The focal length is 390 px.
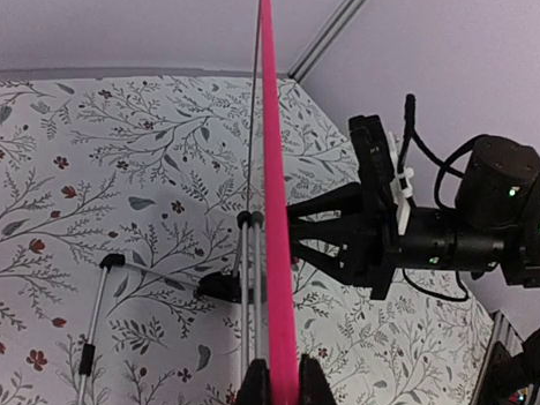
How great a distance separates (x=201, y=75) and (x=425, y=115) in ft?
1.54

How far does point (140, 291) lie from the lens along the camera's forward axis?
0.35 meters

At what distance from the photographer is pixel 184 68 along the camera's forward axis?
652 mm

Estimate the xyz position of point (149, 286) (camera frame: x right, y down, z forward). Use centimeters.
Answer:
(-11.6, 8.2, 36.3)

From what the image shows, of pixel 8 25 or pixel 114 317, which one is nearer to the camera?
pixel 114 317

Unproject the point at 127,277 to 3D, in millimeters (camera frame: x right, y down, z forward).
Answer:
(-135, 72, 354)

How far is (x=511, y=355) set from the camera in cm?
66.4

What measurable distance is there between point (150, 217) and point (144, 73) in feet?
0.89

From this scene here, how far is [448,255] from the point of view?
1.020 ft

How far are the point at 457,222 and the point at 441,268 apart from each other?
0.143ft

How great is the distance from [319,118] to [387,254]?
577mm

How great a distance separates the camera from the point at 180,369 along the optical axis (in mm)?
327

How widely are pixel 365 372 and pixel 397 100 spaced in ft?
1.92

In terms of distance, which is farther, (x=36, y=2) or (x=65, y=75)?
(x=65, y=75)

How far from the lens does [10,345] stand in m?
0.25

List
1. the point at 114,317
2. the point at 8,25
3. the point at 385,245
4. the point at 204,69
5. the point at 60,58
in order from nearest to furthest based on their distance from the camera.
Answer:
the point at 385,245
the point at 114,317
the point at 8,25
the point at 60,58
the point at 204,69

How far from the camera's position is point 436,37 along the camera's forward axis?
717 millimetres

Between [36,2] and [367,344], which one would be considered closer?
[36,2]

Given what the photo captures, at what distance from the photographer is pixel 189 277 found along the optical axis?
1.304 feet

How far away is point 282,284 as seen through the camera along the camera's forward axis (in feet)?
0.33

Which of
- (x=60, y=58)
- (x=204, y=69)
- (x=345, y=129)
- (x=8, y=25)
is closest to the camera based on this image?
(x=8, y=25)

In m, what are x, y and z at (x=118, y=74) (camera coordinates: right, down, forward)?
(-0.226, -0.186, 0.531)
